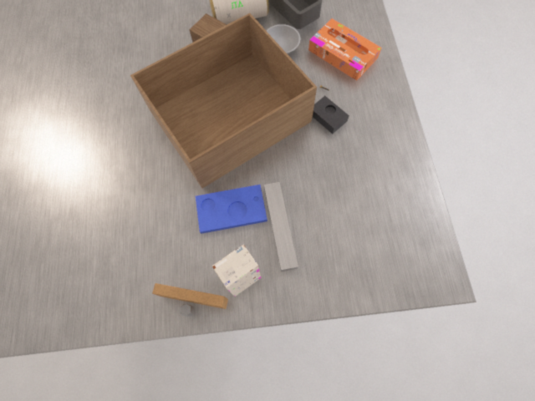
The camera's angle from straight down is 21 degrees.
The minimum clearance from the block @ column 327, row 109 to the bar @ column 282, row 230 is 15.2 cm.
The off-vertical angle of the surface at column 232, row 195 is 90 degrees.
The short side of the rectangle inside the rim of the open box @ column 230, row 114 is 20.2 cm.
